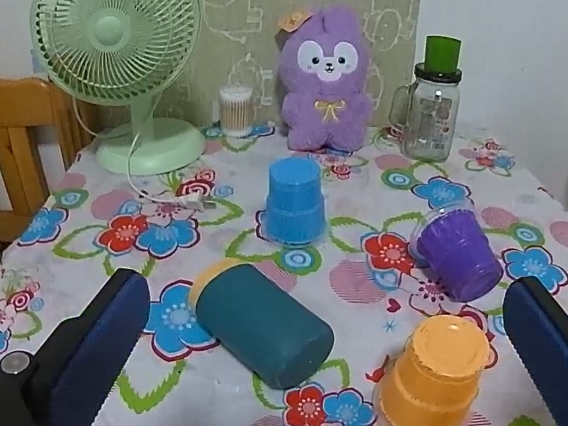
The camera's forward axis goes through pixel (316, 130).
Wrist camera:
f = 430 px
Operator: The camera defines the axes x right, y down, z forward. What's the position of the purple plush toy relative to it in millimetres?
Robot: [3, -137, 630]
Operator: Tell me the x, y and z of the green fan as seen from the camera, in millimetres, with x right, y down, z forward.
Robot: [-233, -160, 425]
